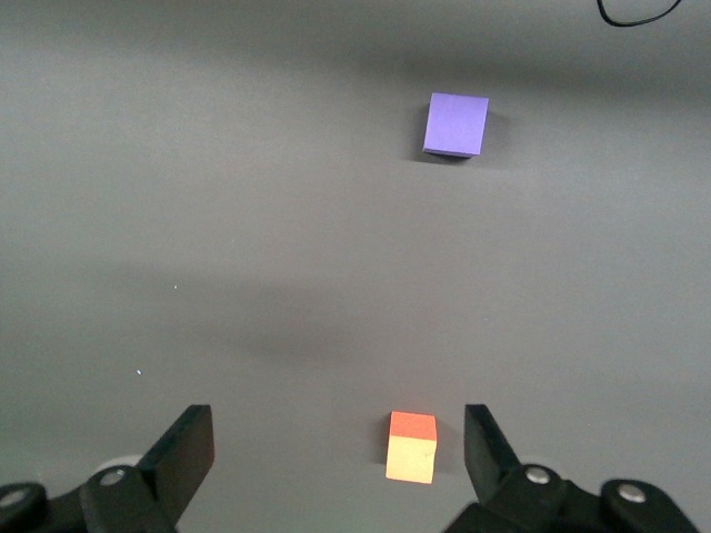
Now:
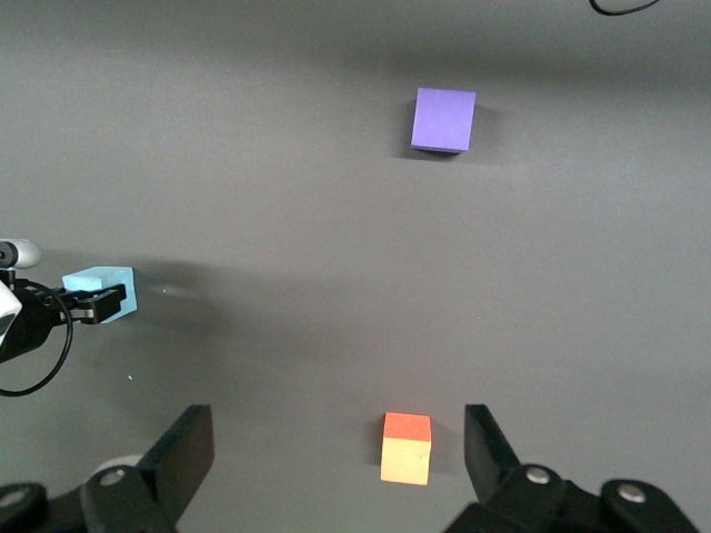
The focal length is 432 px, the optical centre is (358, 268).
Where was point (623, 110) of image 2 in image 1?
[631, 119]
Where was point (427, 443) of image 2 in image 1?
[432, 442]
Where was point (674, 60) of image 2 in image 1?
[682, 71]
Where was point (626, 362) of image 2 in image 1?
[629, 366]
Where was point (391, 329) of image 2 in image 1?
[399, 329]
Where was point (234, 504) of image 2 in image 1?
[239, 500]
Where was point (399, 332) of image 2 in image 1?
[406, 332]
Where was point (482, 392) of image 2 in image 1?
[487, 393]
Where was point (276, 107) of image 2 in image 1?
[291, 108]
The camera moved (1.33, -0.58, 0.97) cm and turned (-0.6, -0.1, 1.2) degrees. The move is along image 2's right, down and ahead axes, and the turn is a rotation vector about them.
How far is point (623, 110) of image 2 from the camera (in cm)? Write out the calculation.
Match in image 1: (631, 119)
Lens distortion: small
Corrected for the turn = (631, 119) rotated by (0.6, 0.1, -1.2) degrees = (630, 108)
Parallax in x = 630 - 623 = 7 px, too small to triangulate
Estimated depth ≈ 48.3 cm
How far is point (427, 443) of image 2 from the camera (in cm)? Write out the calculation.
Match in image 1: (432, 442)
Lens distortion: small
Corrected for the turn = (432, 442) rotated by (0.6, 0.1, -1.2) degrees = (436, 435)
Parallax in x = 436 - 427 = 9 px, too small to triangulate
Estimated depth ≈ 53.8 cm
